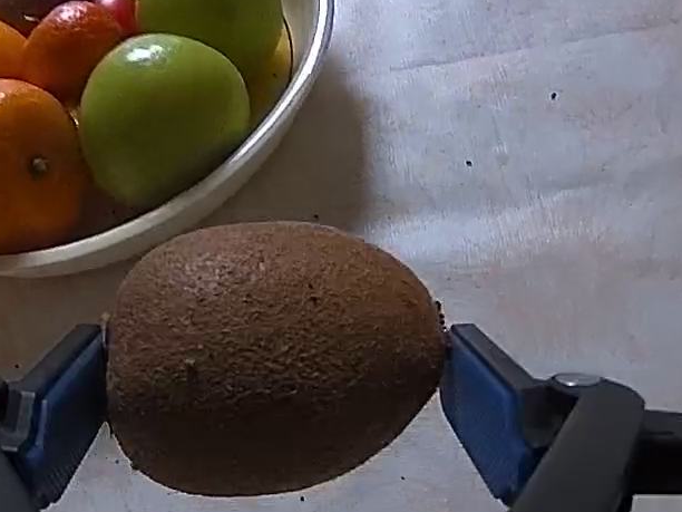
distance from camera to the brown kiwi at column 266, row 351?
11.8 centimetres
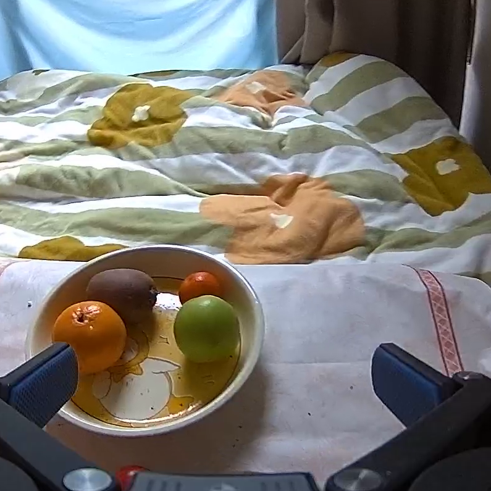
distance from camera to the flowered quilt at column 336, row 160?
86.4 centimetres
